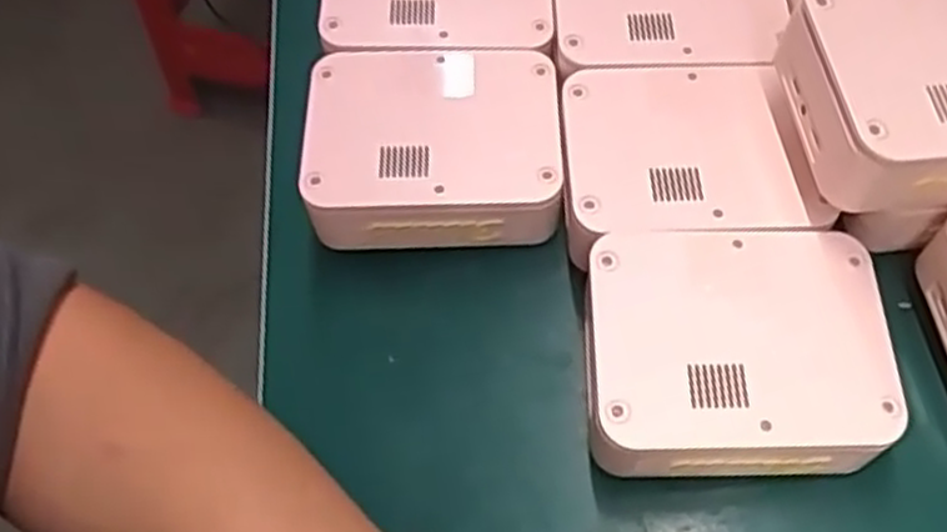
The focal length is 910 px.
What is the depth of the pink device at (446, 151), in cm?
48.0
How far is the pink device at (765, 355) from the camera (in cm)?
40.6
